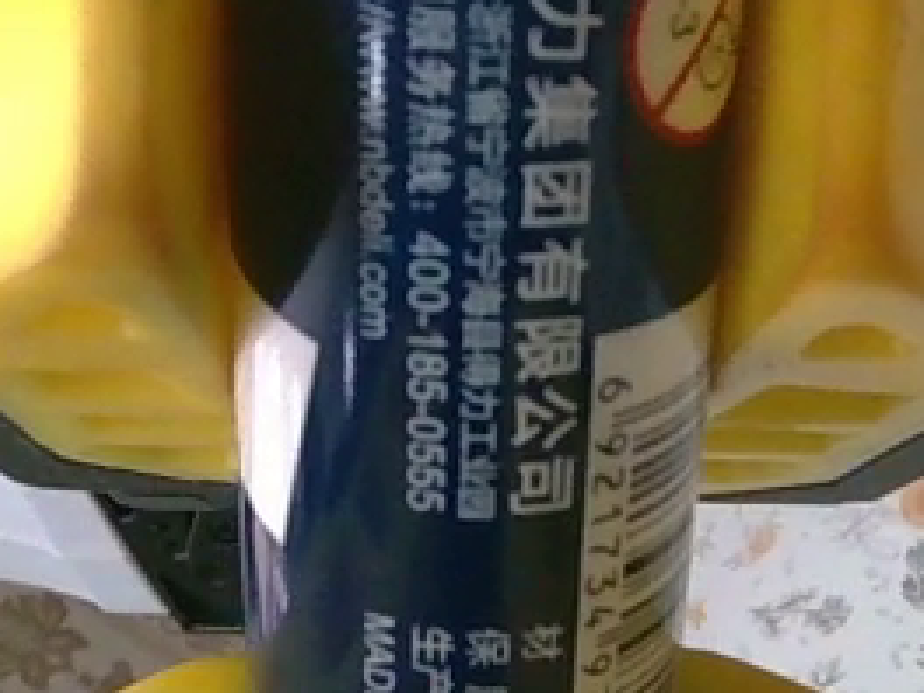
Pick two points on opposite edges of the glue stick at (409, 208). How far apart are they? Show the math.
Actual span ≈ 2.2 cm
Edges: (236, 207), (715, 211)
Span in pixels = √((715 − 236)² + (211 − 207)²) = 479 px
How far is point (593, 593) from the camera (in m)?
0.07
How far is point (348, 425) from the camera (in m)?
0.06
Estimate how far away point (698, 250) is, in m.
0.06
